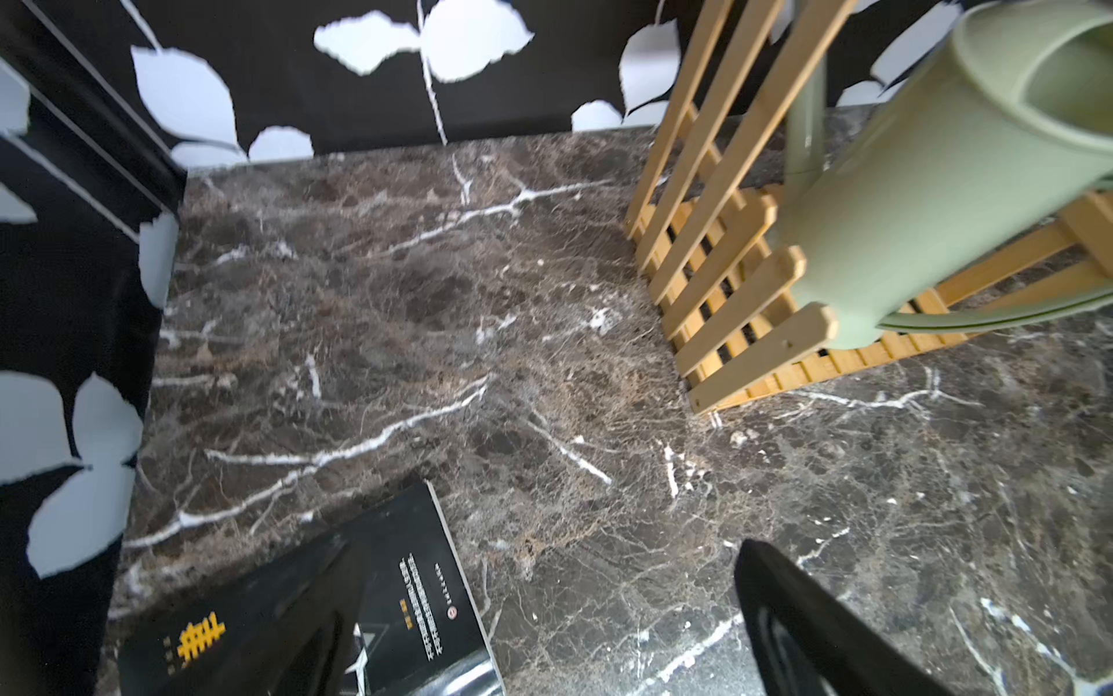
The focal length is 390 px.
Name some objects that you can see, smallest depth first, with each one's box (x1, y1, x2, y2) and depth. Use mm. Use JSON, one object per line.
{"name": "black book", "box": [118, 482, 504, 696], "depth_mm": 276}
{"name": "wooden dish rack", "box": [625, 0, 1113, 414], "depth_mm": 368}

